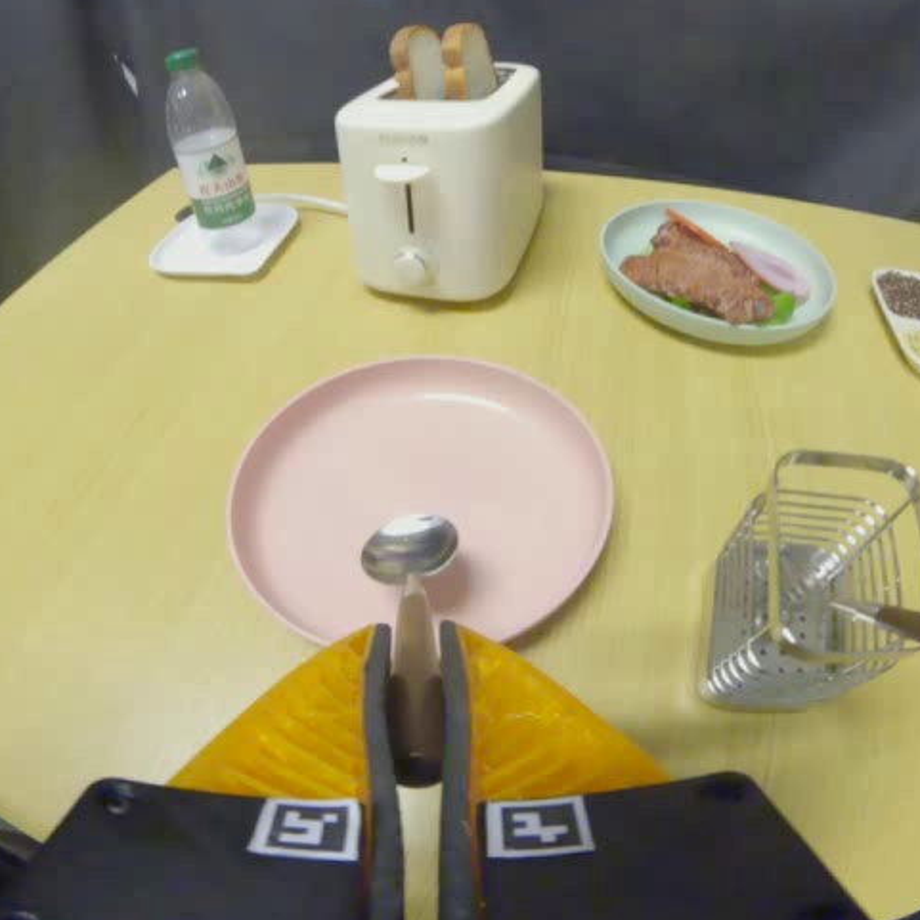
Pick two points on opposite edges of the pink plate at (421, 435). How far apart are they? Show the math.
Actual size: about 20.9 cm
Opposite edges: (230, 501), (610, 497)
Size in the image = sqrt((610 - 230)^2 + (501 - 497)^2) = 380 px
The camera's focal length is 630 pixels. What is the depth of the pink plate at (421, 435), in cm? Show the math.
Depth = focal length * actual size / size in the image = 630 * 20.9 / 380 = 34.6 cm
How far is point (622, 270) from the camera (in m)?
0.479
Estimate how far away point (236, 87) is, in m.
0.780
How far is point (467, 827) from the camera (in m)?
0.065
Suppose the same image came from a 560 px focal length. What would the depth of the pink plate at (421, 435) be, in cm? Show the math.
Depth = focal length * actual size / size in the image = 560 * 20.9 / 380 = 30.8 cm
